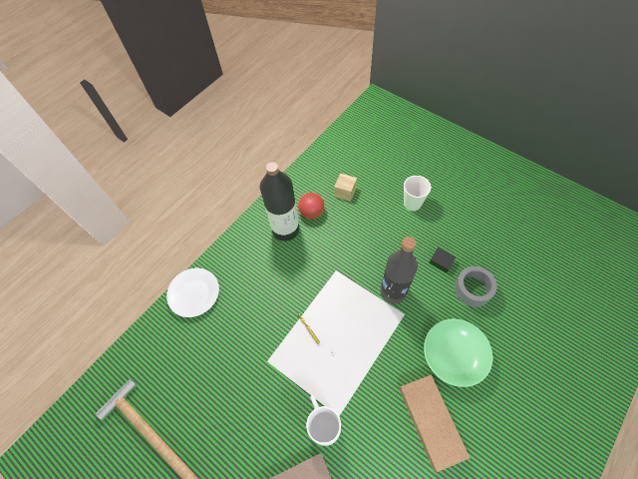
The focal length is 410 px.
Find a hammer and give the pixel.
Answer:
(144, 428)

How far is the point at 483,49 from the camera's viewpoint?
1.208m

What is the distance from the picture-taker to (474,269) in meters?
1.155

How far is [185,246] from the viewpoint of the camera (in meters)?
2.323

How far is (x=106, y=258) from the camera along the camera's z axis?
2.308m

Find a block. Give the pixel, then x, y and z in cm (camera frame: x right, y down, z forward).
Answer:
(345, 187), at (8.3, -16.5, 129.9)

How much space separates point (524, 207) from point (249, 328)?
36.58 inches

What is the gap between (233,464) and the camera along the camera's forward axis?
3.256ft

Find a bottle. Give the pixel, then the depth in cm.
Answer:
(399, 272), 99.6 cm

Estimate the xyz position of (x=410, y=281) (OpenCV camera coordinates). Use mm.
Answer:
(232, 108, 1043)

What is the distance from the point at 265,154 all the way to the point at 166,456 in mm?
1952

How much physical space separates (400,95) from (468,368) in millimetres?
1005

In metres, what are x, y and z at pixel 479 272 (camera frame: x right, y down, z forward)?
(0.454, 0.094, 1.160)

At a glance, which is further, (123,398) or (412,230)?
(412,230)

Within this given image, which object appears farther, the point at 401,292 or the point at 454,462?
the point at 401,292

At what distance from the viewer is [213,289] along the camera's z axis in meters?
1.197

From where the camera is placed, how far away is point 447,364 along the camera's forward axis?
107.9 cm

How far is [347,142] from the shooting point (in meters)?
1.459

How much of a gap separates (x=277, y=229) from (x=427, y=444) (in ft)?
2.242
